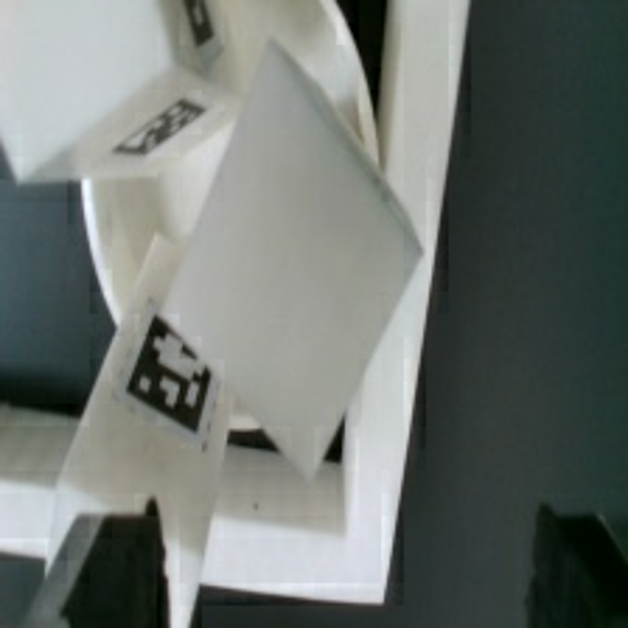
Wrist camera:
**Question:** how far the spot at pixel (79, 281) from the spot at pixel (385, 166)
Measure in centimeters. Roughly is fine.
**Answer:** 13 centimeters

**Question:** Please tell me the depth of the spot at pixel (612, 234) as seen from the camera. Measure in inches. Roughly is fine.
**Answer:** 7 inches

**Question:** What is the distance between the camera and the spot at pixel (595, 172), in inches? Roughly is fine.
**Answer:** 7 inches

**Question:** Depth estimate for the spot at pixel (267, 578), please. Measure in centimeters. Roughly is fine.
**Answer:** 19 centimeters

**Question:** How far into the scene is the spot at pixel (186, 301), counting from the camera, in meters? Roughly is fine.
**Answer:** 0.08 meters

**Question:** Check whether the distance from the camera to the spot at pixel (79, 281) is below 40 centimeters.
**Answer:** Yep

